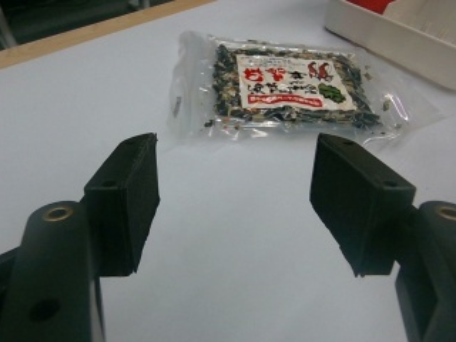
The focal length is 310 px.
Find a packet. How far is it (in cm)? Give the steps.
Position in the image: (257, 89)
Edge pixels: (173, 83), (398, 95)
Size in the image = sqrt((398 - 173)**2 + (95 - 83)**2) = 225 px
True size ~ 25.6 cm
Depth = focal length * true size / size in the image = 310 * 25.6 / 225 = 35.3 cm
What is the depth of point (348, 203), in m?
0.088
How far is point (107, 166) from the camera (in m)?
0.087
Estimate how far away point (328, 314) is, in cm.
20.5
